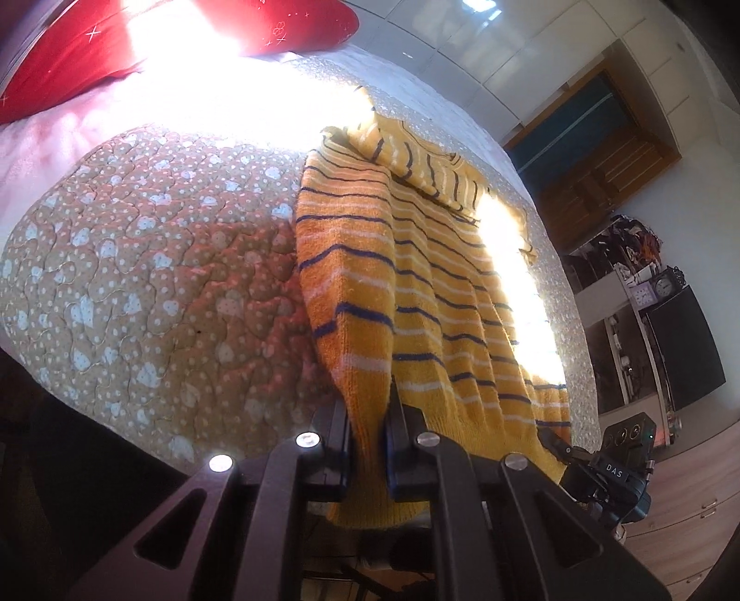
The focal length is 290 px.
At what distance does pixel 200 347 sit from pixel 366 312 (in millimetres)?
90

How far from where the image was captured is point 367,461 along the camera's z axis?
9.8cm

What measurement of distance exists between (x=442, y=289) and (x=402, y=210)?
9.6cm

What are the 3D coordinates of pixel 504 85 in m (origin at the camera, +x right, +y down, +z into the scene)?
(1.024, -1.670, 1.437)

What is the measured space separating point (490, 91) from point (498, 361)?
2248mm

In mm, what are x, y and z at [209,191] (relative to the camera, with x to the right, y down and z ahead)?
(-119, -90, 178)

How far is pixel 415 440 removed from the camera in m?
0.079

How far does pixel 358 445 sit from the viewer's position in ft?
0.321

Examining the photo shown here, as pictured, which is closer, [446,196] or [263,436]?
[263,436]

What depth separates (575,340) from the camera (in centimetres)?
47.8

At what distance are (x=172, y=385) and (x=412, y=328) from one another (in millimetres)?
157

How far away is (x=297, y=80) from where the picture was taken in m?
0.362

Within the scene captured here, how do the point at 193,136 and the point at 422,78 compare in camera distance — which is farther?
the point at 422,78

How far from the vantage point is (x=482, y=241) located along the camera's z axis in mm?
357

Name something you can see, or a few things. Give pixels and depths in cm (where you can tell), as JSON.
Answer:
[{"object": "yellow knitted sweater", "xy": [440, 287], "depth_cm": 25.8}, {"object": "clock", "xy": [648, 287]}, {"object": "brown quilt", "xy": [138, 277], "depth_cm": 12.2}, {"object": "long red pillow", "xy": [231, 27]}, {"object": "wooden door", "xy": [596, 153]}]

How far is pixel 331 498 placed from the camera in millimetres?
67

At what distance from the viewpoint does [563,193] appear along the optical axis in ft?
7.745

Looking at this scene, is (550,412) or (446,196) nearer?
(550,412)
